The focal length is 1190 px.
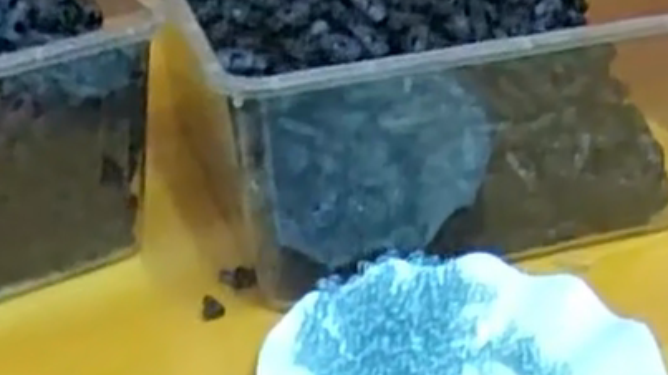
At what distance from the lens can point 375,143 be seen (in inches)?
24.59

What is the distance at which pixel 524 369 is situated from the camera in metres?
0.570

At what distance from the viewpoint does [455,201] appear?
62.6 cm

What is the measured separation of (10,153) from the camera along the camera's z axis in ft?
1.935

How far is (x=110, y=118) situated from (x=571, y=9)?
320mm

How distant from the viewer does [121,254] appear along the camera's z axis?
0.659 m

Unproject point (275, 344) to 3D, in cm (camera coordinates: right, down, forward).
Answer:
(-2.7, 7.3, 55.7)

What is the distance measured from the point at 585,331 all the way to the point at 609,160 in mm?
141

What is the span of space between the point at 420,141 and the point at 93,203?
17.4cm

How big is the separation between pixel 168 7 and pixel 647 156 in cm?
29.2

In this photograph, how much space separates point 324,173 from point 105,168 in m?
0.113

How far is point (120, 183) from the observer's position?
63.8cm

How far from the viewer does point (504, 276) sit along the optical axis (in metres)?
0.606

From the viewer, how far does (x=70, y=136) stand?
1.980 feet

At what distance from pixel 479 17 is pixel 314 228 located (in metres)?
0.191

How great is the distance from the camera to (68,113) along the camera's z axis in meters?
0.599

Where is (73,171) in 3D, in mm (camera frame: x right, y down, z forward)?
(-132, -8, 614)

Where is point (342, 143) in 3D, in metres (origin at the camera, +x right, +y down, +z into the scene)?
(0.004, -0.023, 0.622)
